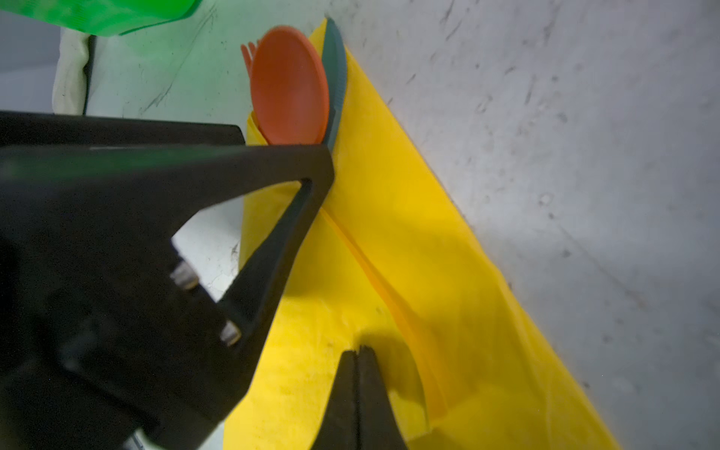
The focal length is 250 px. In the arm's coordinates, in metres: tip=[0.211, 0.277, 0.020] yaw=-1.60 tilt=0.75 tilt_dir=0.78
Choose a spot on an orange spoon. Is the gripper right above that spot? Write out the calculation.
Orange spoon: pixel (288, 81)
Going straight down, the gripper lands at: (357, 359)
Offset right in the image ≈ -0.023 m
Offset up in the image ≈ 0.101 m
Image right, in the arm's axes = (cos(yaw), sin(yaw)) = (cos(-1.60), sin(-1.60)) = (-0.029, -1.000)
Image up, in the arm's axes = (-sin(yaw), cos(yaw)) = (1.000, -0.029)
Move = offset right · image right + offset up · image up = -0.023 · (-0.029, -1.000) + 0.101 · (1.000, -0.029) = (0.102, 0.020) m
New position = tip + move = (0.211, 0.277) + (0.102, 0.020) = (0.313, 0.297) m
Distance to move = √(0.102² + 0.020²) = 0.104 m
Lined up (within 0.02 m)? 0.104 ≥ 0.02, so no
